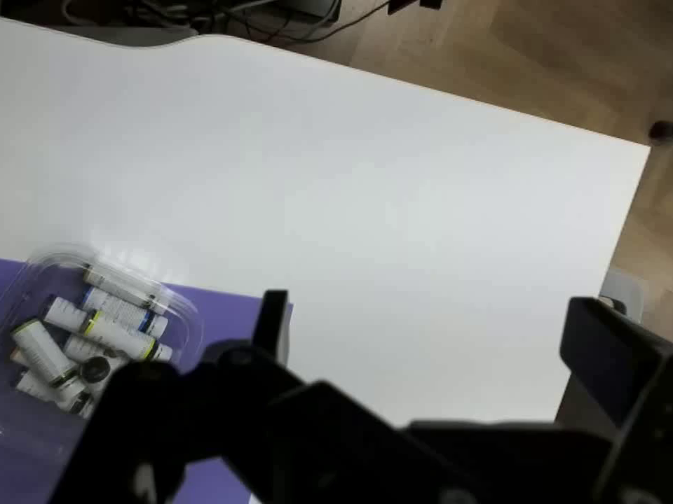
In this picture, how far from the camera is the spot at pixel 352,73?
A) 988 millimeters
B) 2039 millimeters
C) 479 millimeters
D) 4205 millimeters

C)

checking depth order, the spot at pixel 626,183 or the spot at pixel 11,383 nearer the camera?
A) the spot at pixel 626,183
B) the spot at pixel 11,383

B)

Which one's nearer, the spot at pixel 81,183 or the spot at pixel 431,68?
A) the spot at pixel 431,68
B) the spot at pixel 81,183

B)

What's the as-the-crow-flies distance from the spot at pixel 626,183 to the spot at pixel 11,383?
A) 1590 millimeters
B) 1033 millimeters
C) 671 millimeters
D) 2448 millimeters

C)

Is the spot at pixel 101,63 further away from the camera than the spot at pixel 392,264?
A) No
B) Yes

A)

